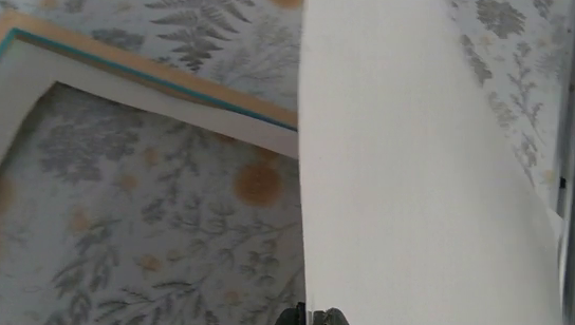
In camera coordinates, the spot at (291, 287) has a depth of 36.0 cm.
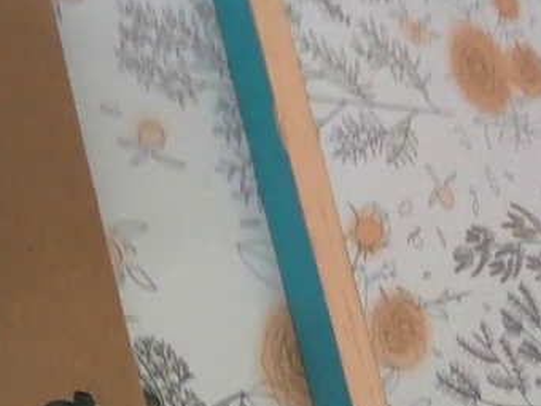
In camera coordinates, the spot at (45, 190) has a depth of 19.1 cm.
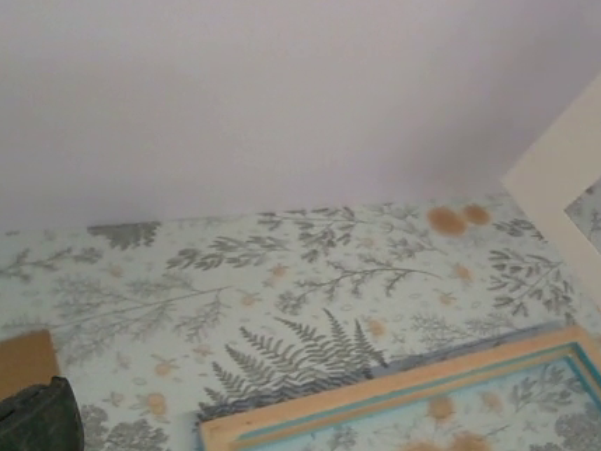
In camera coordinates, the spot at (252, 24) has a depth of 42.2 cm.
